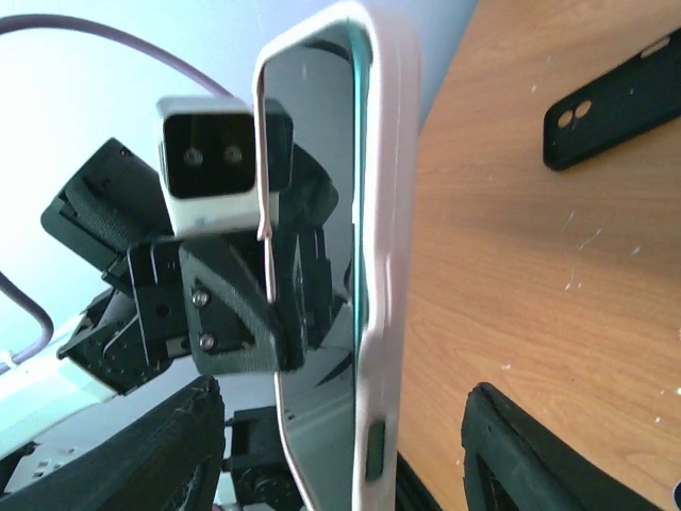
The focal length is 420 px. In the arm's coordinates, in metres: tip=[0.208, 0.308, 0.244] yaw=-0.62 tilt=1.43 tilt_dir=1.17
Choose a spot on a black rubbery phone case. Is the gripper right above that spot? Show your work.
Black rubbery phone case: pixel (634, 98)
Going straight down, the gripper lands at: (349, 396)
Error right in the image ≈ 0.087 m
Error up in the image ≈ 0.282 m
Image right, in the arm's axes = (cos(yaw), sin(yaw)) = (cos(-0.62), sin(-0.62)) = (0.814, -0.581)
Image up, in the arm's axes = (-sin(yaw), cos(yaw)) = (0.581, 0.814)
Move = error right × image right + error up × image up = 0.087 × (0.814, -0.581) + 0.282 × (0.581, 0.814) = (0.235, 0.179) m
New position = tip + move = (0.208, 0.308) + (0.235, 0.179) = (0.443, 0.487) m
Length of the move = √(0.235² + 0.179²) = 0.295 m
Lined up (within 0.02 m)? 0.295 ≥ 0.02, so no
